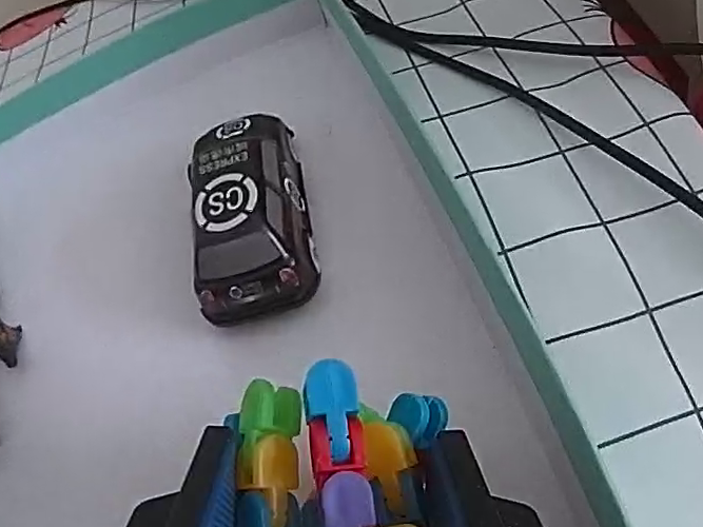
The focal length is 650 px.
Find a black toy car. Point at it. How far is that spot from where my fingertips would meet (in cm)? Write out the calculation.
Where the fingertips would meet: pixel (339, 438), depth ≈ 12.9 cm
Black toy car: pixel (253, 248), depth ≈ 17.1 cm
Ahead = object depth - fingertip depth = 17.1 - 12.9 = 4.2 cm
Right of the fingertips ≈ -2.2 cm
Down from the fingertips ≈ -3.9 cm
Distance = √(ahead² + right² + down²) = √(4.2² + (-2.2)² + (-3.9)²) = 6.1 cm
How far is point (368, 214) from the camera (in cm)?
19.6
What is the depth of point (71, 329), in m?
0.203
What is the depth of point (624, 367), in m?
0.152
